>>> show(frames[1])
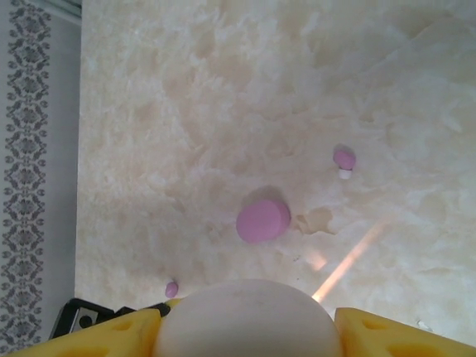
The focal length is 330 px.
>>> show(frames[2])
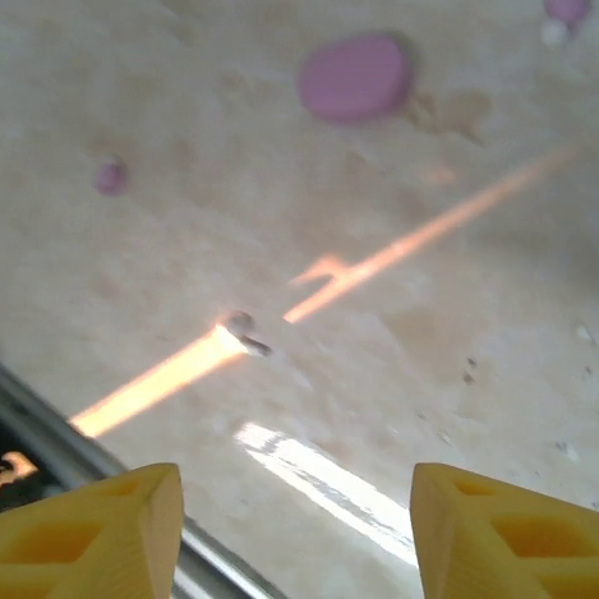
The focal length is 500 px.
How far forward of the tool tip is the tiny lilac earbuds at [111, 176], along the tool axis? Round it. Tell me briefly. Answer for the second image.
11 inches more.
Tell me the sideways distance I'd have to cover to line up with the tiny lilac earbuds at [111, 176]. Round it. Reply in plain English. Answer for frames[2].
5 inches to the left to line up with the tiny lilac earbuds at [111, 176].
